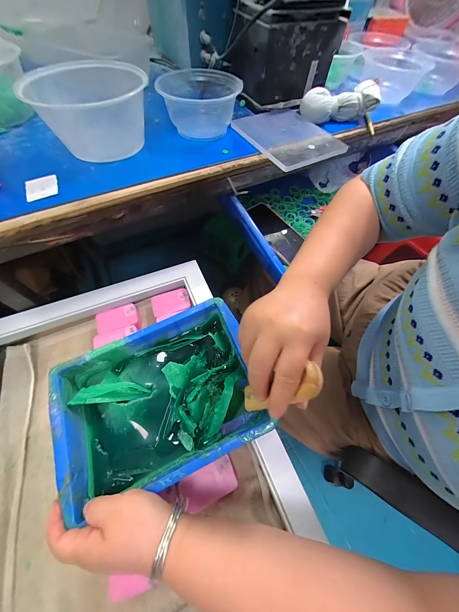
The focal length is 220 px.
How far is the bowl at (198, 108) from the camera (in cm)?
38.4
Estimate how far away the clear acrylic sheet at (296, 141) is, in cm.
38.6
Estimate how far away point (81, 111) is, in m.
0.298
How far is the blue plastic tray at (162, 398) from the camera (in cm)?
28.3
